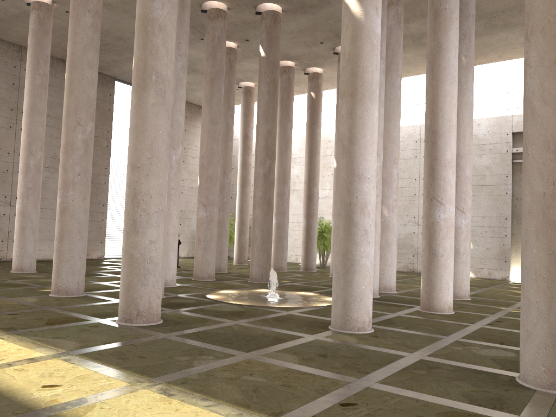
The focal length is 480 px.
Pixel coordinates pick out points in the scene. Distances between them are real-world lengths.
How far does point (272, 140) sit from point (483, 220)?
42.0 feet

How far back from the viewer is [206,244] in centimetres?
1780

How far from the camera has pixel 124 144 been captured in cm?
2875

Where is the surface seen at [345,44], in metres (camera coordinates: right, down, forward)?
(1.34, -3.28, 9.64)

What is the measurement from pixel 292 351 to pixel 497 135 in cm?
2092

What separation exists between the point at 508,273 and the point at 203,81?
1709 cm

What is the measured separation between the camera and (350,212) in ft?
30.5

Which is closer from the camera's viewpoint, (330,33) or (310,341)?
(310,341)

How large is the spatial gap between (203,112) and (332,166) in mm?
13273

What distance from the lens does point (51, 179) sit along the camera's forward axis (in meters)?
24.8

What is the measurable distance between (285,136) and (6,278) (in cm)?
1371

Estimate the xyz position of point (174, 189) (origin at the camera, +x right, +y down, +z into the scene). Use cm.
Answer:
(-332, -62, 1543)

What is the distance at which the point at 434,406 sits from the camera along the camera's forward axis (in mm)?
5247

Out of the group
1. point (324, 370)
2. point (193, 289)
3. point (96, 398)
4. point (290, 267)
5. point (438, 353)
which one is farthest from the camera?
point (290, 267)

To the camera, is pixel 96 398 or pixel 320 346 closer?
pixel 96 398

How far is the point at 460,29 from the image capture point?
615 inches

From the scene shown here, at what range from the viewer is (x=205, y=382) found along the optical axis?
18.9ft

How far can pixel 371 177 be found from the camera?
9.38m

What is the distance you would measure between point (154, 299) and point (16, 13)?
55.5ft

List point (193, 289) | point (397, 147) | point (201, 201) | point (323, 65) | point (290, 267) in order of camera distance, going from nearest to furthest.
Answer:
point (193, 289) < point (397, 147) < point (201, 201) < point (323, 65) < point (290, 267)

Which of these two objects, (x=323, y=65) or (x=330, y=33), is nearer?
(x=330, y=33)

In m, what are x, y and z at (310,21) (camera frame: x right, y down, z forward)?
(1.32, -7.60, 19.62)

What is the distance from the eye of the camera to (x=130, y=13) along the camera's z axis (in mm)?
19561
